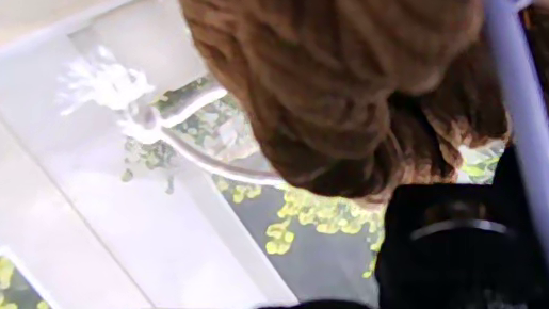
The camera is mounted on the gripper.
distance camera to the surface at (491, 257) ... 87 mm
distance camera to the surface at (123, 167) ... 431 mm
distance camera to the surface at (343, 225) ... 491 mm
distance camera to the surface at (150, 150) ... 441 mm
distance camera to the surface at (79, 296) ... 405 mm
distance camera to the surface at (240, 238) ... 453 mm
